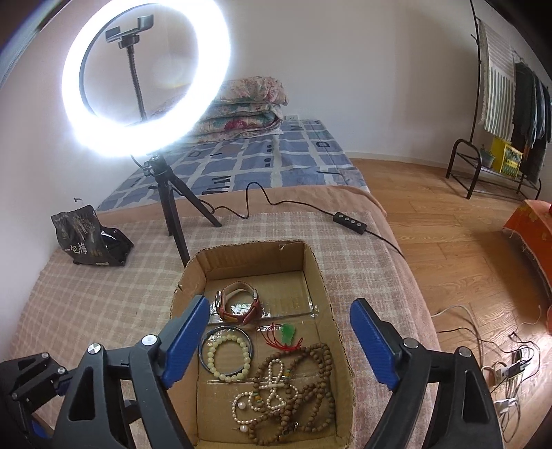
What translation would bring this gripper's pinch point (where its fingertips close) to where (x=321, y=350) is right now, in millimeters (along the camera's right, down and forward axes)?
(49, 89, 85)

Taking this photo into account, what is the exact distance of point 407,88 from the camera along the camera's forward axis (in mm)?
1058

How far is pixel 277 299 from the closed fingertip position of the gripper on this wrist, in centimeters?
16.3

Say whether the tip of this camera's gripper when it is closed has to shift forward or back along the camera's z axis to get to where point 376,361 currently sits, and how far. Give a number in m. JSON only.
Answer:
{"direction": "back", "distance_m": 0.055}

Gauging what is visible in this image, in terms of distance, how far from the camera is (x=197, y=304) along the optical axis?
0.336 feet

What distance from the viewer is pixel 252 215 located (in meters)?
0.450

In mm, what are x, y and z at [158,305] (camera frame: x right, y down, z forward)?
(-190, 105, 291)

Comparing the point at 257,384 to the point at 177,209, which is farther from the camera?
the point at 177,209

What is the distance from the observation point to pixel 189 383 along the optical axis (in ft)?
0.617

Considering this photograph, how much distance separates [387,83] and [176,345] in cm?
175.3

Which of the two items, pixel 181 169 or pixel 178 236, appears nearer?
pixel 178 236

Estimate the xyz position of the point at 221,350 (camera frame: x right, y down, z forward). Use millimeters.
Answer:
(-71, 139, 236)

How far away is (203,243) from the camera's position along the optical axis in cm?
39.7

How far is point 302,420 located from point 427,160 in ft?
6.587

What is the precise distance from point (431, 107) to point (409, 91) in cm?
24.8

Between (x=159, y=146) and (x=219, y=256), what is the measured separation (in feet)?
0.606

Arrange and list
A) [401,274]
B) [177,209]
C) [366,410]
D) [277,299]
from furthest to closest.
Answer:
[177,209]
[401,274]
[277,299]
[366,410]

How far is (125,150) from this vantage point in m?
0.233

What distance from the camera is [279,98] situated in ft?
2.788

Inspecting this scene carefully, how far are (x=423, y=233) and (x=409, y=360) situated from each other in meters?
1.013

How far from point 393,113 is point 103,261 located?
6.011 feet

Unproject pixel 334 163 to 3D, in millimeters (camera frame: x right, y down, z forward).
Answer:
(195, -262, 682)

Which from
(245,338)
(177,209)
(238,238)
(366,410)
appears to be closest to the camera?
(366,410)

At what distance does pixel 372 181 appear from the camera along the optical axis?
1224 mm

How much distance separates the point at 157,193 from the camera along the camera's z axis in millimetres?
603

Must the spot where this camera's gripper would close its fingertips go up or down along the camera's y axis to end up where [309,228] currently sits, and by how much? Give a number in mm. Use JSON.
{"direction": "up", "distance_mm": 58}

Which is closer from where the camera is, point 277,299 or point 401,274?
point 277,299
